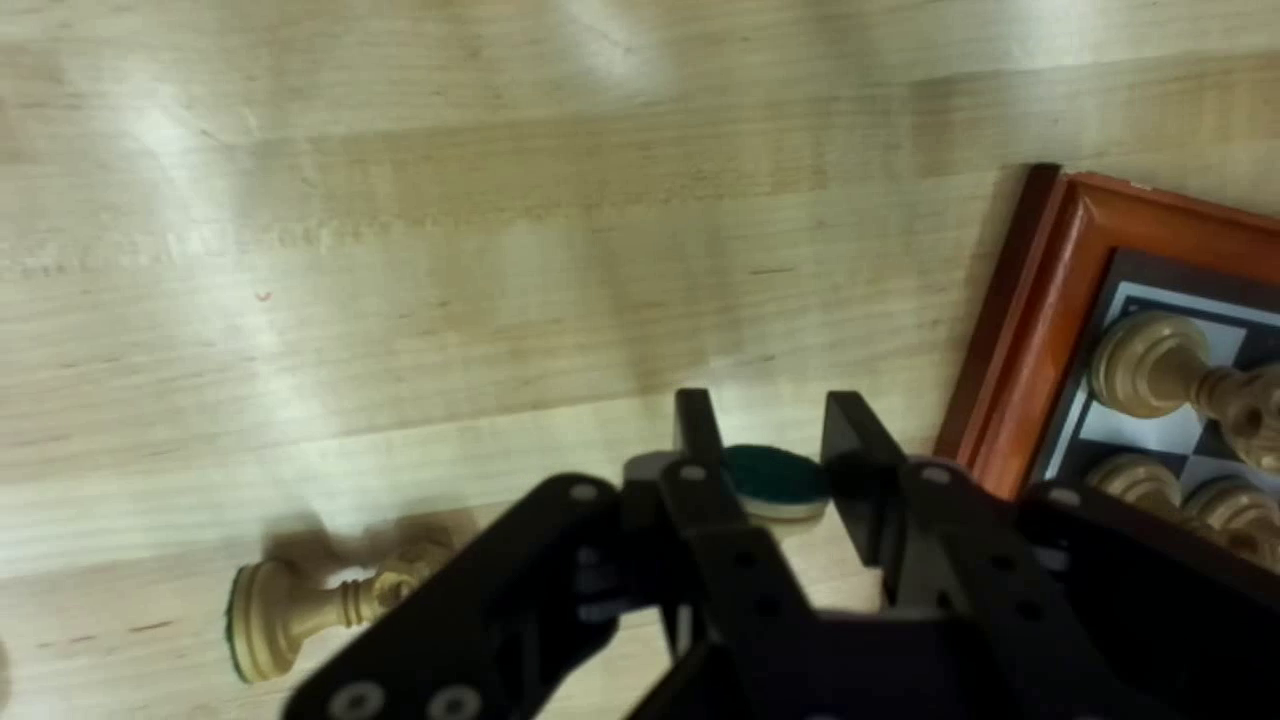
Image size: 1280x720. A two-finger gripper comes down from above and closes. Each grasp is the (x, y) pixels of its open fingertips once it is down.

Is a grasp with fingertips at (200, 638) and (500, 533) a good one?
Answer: Yes

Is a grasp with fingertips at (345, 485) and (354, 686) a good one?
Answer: Yes

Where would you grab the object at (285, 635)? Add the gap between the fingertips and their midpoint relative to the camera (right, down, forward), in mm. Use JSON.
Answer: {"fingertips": [[344, 650], [346, 527]], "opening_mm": 39, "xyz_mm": [-82, 64, 205]}

